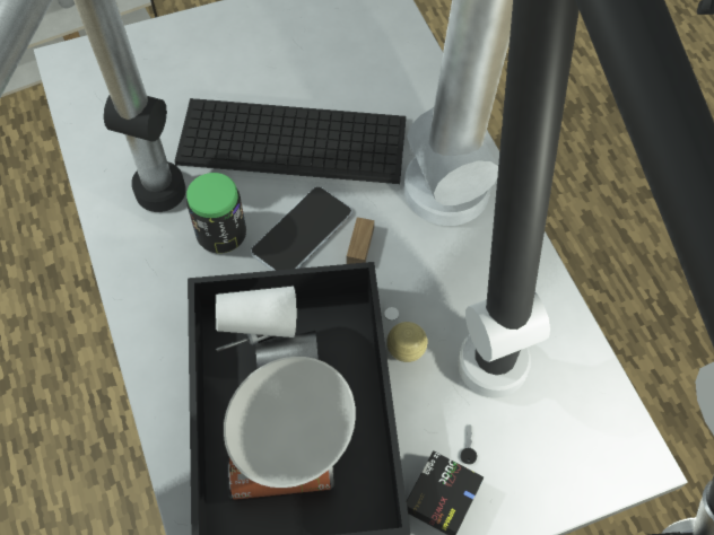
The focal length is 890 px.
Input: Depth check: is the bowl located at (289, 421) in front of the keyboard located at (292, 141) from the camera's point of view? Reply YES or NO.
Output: YES
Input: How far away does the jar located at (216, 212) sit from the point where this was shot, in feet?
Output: ~4.1 ft
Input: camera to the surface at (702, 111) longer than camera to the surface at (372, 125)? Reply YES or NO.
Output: NO
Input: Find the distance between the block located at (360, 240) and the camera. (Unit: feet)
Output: ~4.3 ft
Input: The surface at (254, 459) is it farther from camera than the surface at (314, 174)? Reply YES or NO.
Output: NO
